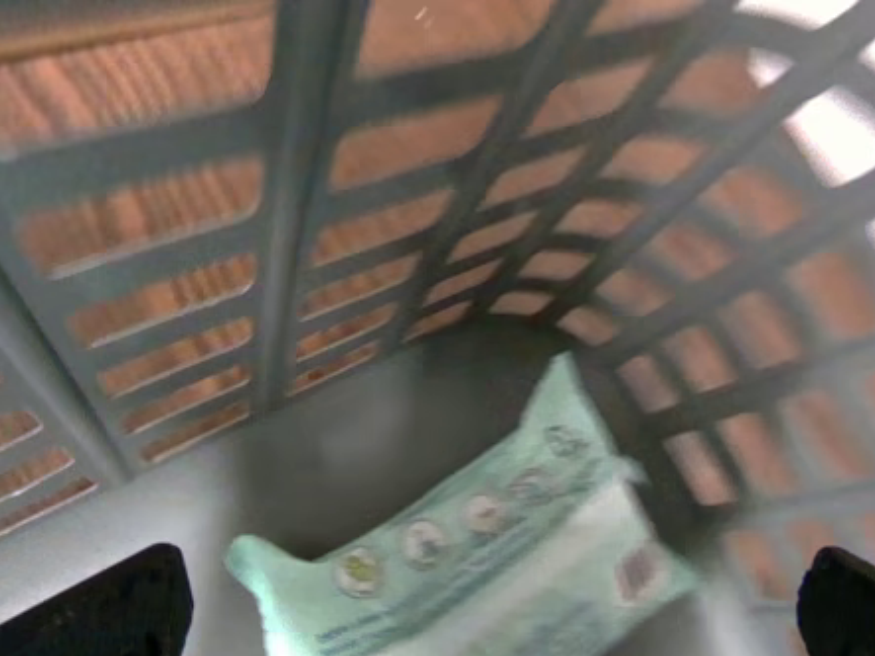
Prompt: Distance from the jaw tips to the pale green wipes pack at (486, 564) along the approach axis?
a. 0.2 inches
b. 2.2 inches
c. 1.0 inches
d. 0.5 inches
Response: b. 2.2 inches

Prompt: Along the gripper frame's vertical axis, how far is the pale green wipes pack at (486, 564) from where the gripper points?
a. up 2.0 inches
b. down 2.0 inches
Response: b. down 2.0 inches

